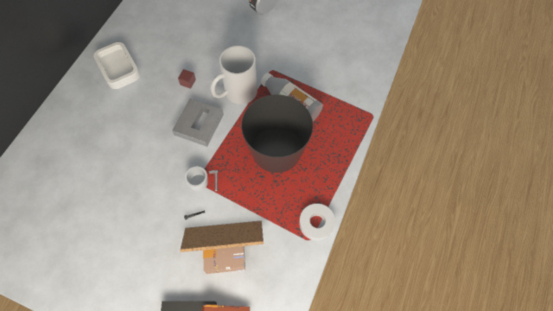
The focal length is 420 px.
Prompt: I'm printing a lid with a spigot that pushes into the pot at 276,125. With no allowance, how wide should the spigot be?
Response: About 139mm.

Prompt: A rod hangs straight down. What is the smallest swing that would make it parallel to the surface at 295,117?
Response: About 8 deg.

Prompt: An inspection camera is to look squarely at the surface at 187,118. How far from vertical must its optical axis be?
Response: About 0 deg.

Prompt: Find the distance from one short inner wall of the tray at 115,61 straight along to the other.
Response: About 93mm.

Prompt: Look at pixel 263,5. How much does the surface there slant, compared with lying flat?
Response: About 90 deg.

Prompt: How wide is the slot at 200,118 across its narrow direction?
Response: About 21mm.

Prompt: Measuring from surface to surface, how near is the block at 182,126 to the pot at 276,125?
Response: About 87mm.

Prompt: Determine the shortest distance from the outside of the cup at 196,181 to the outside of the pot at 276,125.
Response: About 99mm.

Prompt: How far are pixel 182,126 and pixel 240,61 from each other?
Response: About 195mm.

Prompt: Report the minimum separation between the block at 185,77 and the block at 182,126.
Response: About 41mm.

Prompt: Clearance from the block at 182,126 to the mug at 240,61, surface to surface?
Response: About 21mm.

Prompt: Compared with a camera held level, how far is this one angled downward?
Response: About 65 deg.

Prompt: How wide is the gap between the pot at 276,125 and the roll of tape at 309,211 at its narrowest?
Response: About 90mm.

